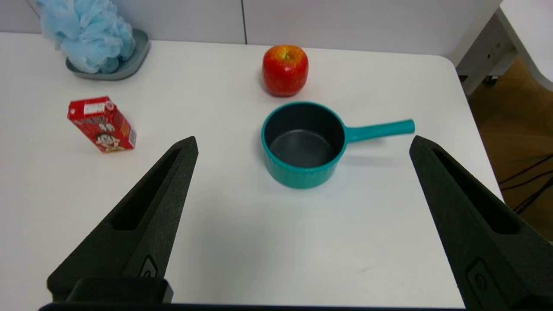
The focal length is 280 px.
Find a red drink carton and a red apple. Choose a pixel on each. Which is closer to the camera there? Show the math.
Red drink carton: at (103, 125), depth ≈ 37.4 cm
Red apple: at (285, 70), depth ≈ 44.1 cm
Comparison: 37.4 < 44.1
Answer: red drink carton
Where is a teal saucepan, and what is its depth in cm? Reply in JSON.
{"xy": [304, 144], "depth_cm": 43.5}
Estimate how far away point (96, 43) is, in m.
0.446
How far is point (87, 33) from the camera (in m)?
0.434
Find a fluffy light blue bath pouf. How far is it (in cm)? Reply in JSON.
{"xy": [88, 36], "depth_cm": 43.6}
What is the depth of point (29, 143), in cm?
43.8
